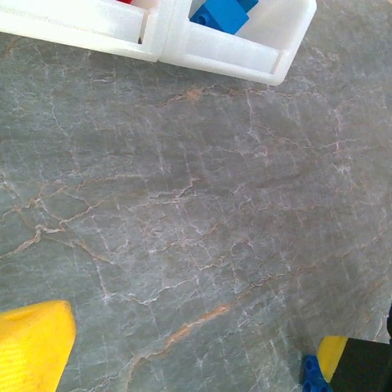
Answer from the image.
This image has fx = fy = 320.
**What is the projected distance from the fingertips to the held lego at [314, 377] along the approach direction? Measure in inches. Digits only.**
4.1

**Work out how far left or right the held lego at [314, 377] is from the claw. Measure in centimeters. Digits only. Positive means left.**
-7.1

